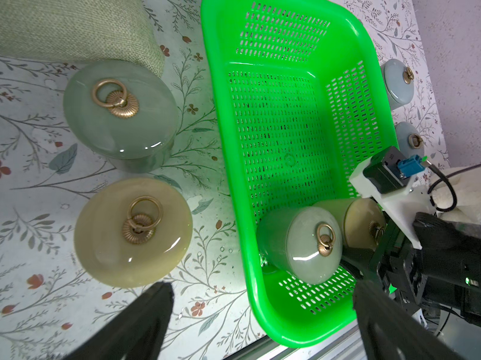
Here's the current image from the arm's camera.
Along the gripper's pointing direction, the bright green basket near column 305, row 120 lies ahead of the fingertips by 0.29 m.
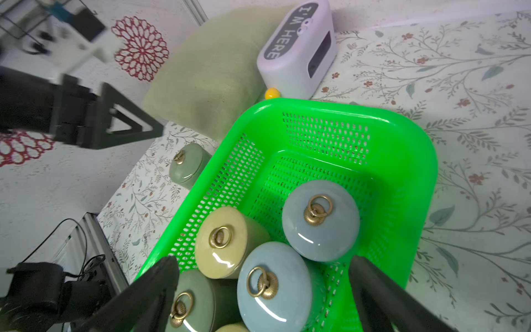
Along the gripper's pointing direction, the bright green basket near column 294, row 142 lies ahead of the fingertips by 0.26 m.
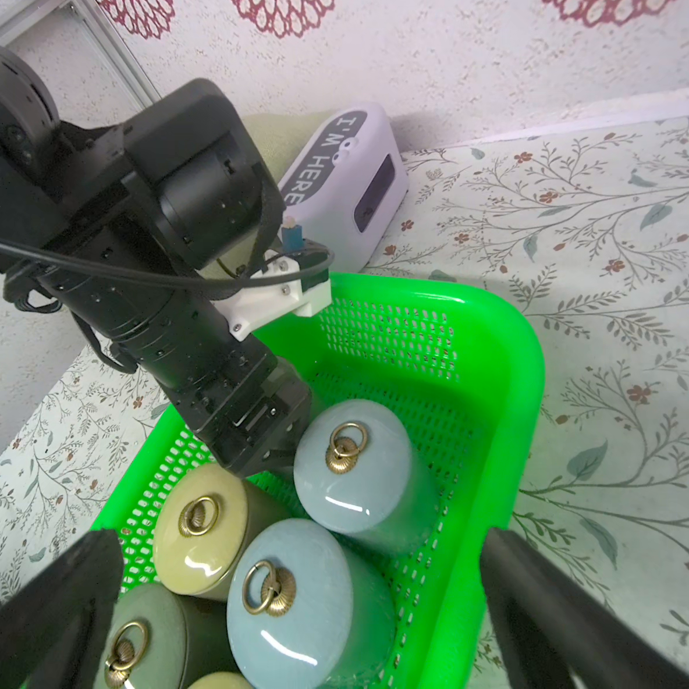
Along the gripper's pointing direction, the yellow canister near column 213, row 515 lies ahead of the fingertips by 0.12 m.
